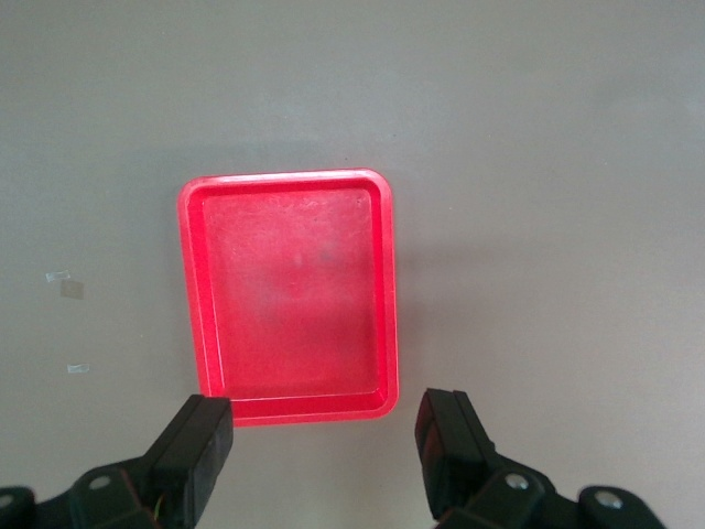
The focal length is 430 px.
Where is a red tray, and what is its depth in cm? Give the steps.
Position in the image: (290, 252)
Edge pixels: (283, 175), (296, 422)
Size in the image = √((296 − 283)² + (422 − 175)²) = 247 px
Actual size ≈ 33.1 cm
Depth = focal length × actual size ÷ size in the image = 430 × 33.1 ÷ 247 = 57.6 cm
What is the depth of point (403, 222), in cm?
56.1
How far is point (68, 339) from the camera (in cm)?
58.0
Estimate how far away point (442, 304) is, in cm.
58.4
